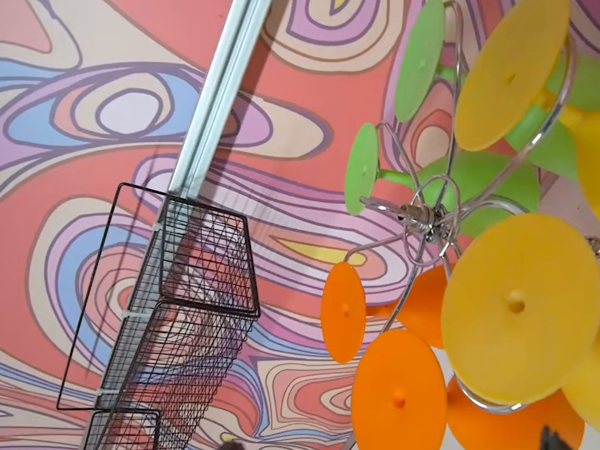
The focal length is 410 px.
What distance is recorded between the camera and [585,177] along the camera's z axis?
0.20 metres

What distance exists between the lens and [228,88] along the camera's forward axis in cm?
42.6

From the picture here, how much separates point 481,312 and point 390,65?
0.37 metres

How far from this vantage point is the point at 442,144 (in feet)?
1.73

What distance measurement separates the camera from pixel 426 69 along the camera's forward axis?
0.840 ft

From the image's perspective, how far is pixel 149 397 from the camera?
0.71 metres

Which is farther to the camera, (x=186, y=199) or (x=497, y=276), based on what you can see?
(x=186, y=199)

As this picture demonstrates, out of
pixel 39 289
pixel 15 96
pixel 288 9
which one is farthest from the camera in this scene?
pixel 39 289

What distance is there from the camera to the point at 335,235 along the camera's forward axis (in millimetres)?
598

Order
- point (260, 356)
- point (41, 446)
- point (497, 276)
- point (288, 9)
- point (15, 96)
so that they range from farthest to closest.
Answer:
point (41, 446) → point (260, 356) → point (15, 96) → point (288, 9) → point (497, 276)

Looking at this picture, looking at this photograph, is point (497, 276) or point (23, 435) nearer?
point (497, 276)

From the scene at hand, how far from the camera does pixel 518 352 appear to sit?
146 millimetres

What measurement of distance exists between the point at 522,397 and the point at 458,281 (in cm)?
5.9

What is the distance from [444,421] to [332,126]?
0.38 meters

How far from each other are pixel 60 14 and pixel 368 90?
0.30 m

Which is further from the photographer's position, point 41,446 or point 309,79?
point 41,446

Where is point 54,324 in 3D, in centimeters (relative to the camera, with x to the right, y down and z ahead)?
(-32.0, 12.6, 63.4)

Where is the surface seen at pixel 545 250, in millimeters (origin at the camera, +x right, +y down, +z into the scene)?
(99, 10, 149)

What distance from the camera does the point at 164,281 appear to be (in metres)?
0.55

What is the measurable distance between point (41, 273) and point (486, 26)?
2.006 feet

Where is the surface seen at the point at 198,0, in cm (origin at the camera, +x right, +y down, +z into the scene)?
(-9.2, -20.1, 42.5)

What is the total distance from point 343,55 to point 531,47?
12.61 inches

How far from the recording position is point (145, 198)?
540mm
